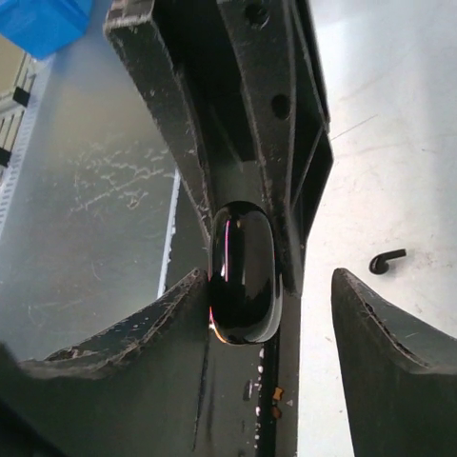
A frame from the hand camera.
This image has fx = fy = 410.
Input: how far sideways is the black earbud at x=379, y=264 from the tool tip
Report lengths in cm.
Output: 8.5 right
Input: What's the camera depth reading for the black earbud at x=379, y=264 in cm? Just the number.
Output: 32.3
